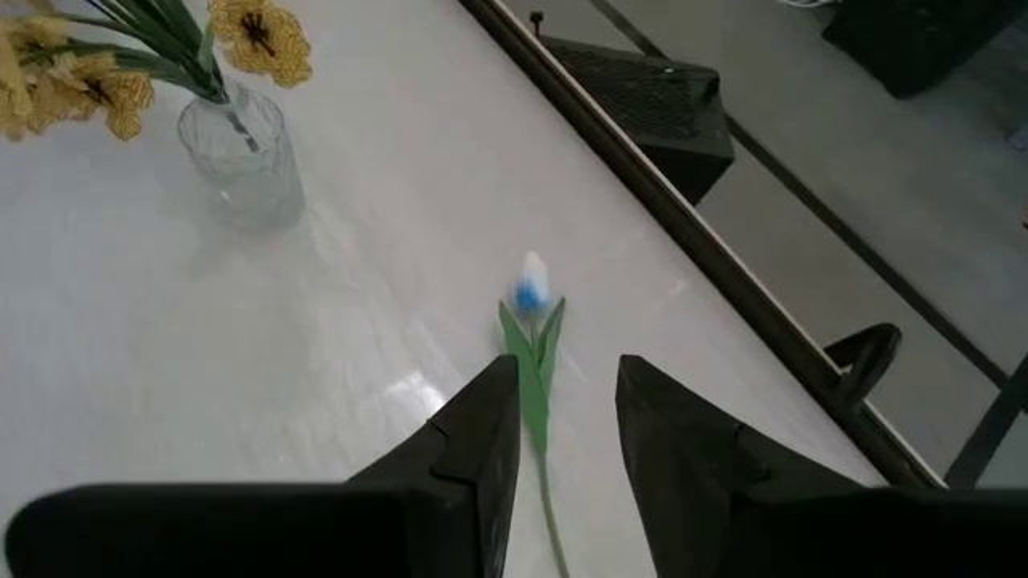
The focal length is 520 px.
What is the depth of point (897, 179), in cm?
197.8
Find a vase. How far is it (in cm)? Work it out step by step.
Location: (233, 135)
Edges: (203, 176), (287, 140)
Span in the image = sqrt((287 - 203)**2 + (176 - 140)**2) = 91 px
Actual span ~ 5.9 cm
Distance from the camera = focal length * actual span / span in the image = 520 * 5.9 / 91 = 33.7 cm
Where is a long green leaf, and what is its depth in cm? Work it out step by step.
Location: (530, 386)
Edges: (514, 320), (545, 451)
Span in the image = sqrt((545 - 514)**2 + (451 - 320)**2) = 135 px
Actual span ~ 9.8 cm
Distance from the camera = focal length * actual span / span in the image = 520 * 9.8 / 135 = 37.7 cm
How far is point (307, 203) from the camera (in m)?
0.414
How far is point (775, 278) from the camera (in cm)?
159.7
